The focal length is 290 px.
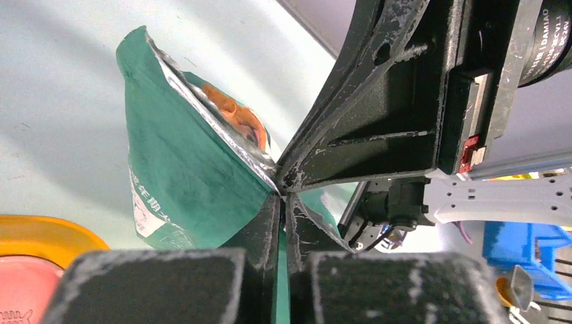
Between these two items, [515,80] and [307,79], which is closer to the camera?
[515,80]

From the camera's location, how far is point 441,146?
5.38 inches

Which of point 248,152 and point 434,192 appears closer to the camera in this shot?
point 248,152

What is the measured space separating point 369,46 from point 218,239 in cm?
13.0

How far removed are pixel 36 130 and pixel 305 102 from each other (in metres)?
0.42

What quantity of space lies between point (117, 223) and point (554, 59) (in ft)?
1.49

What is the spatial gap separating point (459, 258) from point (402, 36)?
9.7 centimetres

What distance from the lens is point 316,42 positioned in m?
0.63

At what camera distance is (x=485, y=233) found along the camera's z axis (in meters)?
0.75

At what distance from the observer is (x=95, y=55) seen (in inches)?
16.57

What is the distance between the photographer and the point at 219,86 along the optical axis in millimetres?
503

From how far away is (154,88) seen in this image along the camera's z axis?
129mm

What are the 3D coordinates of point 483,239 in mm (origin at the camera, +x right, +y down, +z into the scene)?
(508, 200, 745)

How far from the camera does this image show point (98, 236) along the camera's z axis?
14.82 inches

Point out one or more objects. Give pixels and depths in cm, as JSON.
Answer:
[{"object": "pouch", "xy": [189, 169], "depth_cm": 15.1}]

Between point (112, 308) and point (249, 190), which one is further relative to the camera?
point (249, 190)

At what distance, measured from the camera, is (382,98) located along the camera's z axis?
0.436ft

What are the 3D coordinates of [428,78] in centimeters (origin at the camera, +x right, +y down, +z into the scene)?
(6.1, -3.6, 12.4)
